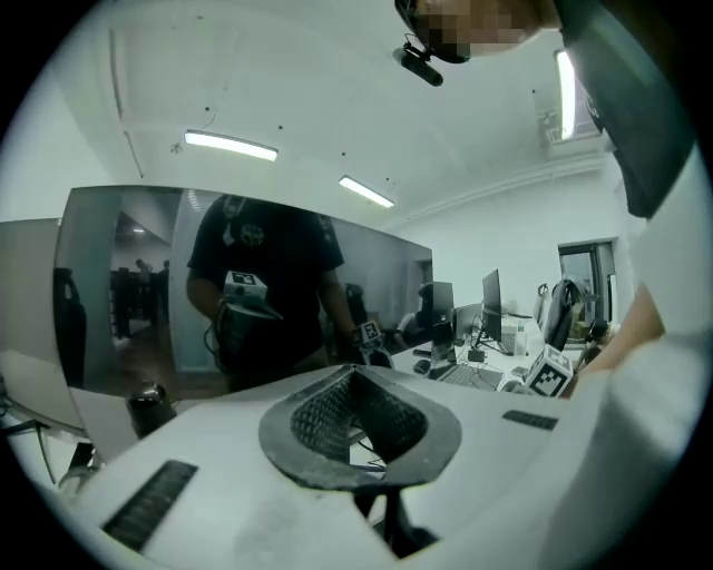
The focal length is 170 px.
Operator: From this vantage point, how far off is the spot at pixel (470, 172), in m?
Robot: 2.537m
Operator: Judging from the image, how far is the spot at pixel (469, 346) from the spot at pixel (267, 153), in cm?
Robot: 274.1cm
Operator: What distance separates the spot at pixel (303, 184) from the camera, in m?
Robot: 2.955m
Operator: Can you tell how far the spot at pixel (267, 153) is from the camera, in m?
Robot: 1.591m
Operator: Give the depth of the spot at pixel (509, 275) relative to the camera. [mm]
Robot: 2266mm
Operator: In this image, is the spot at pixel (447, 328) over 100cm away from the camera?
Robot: no
